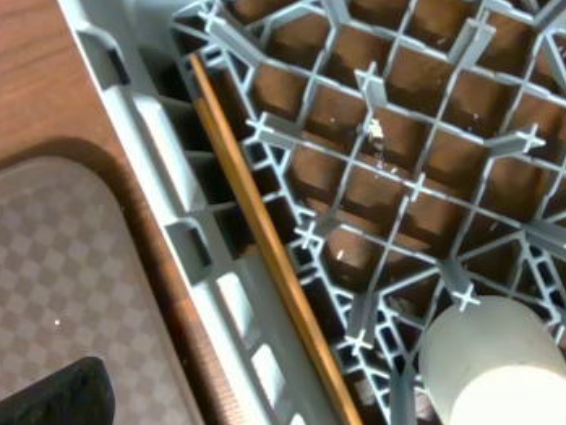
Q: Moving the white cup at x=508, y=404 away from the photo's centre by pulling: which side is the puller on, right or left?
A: Right
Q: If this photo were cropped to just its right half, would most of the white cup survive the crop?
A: Yes
